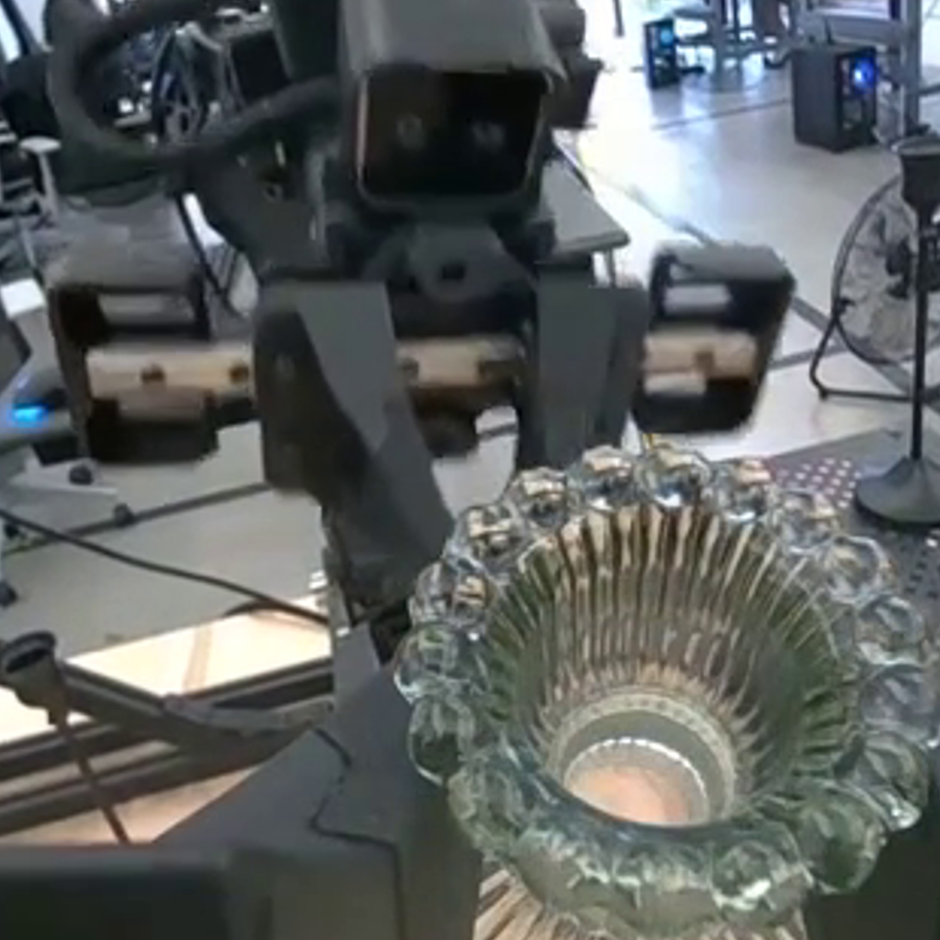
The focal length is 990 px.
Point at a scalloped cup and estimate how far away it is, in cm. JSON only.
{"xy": [665, 662], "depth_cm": 8.5}
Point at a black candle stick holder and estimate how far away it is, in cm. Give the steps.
Position in the image: (914, 489)
Edges: (915, 137), (915, 529)
Size in pixels = 529 - 137 = 392 px
Real size: about 21.0 cm
Depth = focal length * real size / size in pixels = 990 * 21.0 / 392 = 53.0 cm
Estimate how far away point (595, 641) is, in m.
0.085
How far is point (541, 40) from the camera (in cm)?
22.0
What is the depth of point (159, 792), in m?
0.661
